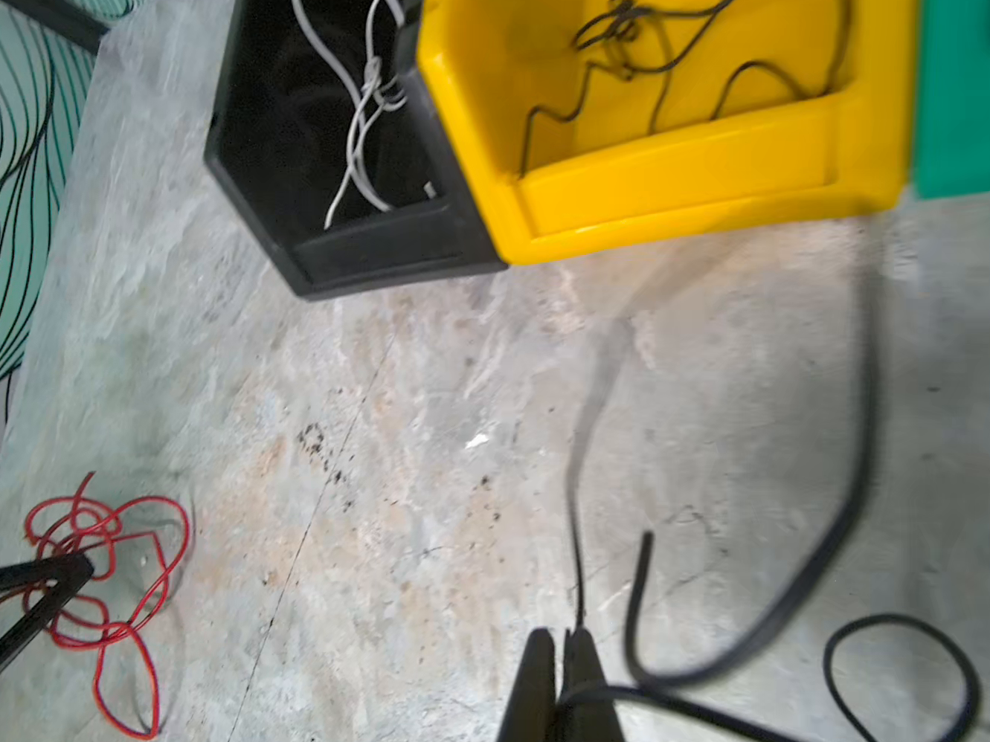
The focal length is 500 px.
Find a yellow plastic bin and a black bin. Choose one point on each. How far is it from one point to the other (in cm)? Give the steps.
Yellow plastic bin: pixel (787, 160), depth ≈ 13.0 cm
Black bin: pixel (281, 101), depth ≈ 22.8 cm
Gap in the image plane ≈ 19.6 cm
Depth gap = 22.8 - 13.0 = 9.8 cm
Straight-line distance = √(gap in the image plane² + depth gap²) = √(19.6² + 9.8²) = 21.9 cm
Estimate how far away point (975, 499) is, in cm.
12.9
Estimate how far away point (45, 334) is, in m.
0.48
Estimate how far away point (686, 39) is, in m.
0.19
